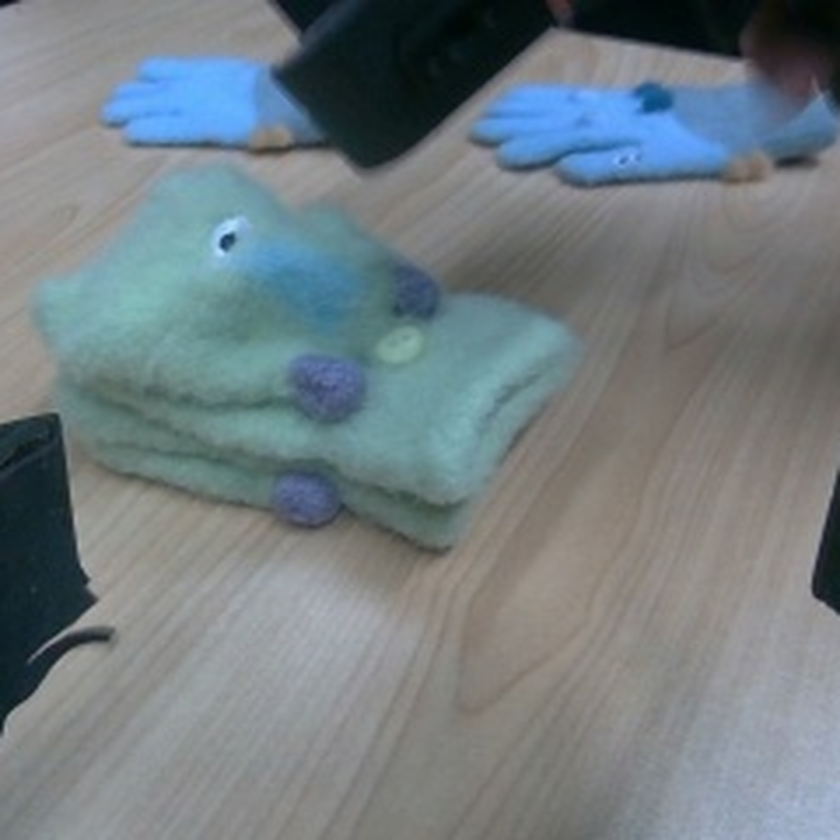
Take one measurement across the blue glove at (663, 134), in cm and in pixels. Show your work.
Actual span ≈ 13.9 cm
Edges: (474, 134), (838, 134)
Span in pixels = 838 − 474 = 364 px
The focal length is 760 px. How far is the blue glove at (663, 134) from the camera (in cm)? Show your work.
Depth = focal length × actual span ÷ span in pixels = 760 × 13.9 ÷ 364 = 29.0 cm
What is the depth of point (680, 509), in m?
0.178
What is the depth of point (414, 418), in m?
0.159
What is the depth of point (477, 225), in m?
0.273
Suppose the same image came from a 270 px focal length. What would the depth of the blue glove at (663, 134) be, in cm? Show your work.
Depth = focal length × actual span ÷ span in pixels = 270 × 13.9 ÷ 364 = 10.3 cm
